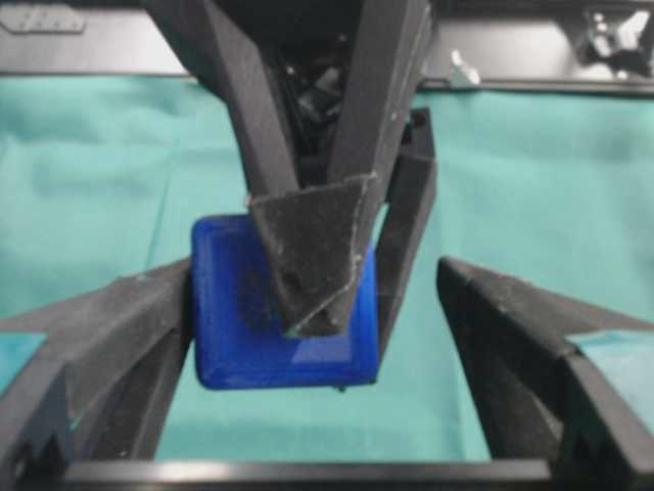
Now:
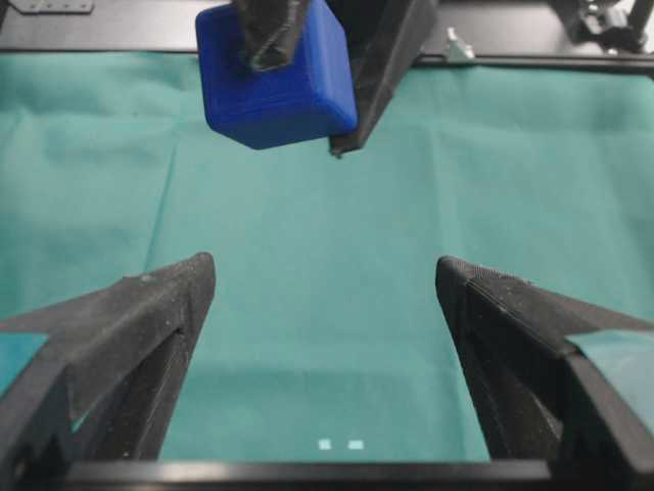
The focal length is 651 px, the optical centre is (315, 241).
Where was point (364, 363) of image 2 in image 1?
[366, 415]
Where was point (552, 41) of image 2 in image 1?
[559, 63]
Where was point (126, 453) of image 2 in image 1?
on the gripper
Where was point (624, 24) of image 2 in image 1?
[635, 45]
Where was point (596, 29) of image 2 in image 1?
[605, 51]
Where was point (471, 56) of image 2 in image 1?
[477, 81]
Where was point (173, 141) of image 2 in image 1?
[166, 171]
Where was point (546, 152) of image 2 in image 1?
[555, 184]
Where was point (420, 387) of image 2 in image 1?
[425, 442]
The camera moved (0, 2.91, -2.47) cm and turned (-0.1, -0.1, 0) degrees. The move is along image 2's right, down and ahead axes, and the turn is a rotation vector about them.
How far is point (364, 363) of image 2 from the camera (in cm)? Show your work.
In image 1: (366, 415)
Lens distortion: small
Without the rotation = (366, 415) rotated by (0.1, 0.1, 0) degrees = (367, 414)
Parallax in y = 414 - 363 = 51 px
Pixels from centre = 414 - 241 = 173 px
Depth = (focal length × move down - pixels from centre × move ahead) / parallax = (651 × 2.91 - 173 × (-2.47)) / 51 = (1894.41 - (-427.31)) / 51 = 2321.72 / 51 = 45.5 cm
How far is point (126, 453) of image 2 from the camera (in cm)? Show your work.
In image 1: it moves with the camera, so can't triangulate
Depth by eye ≈ 12.2 cm
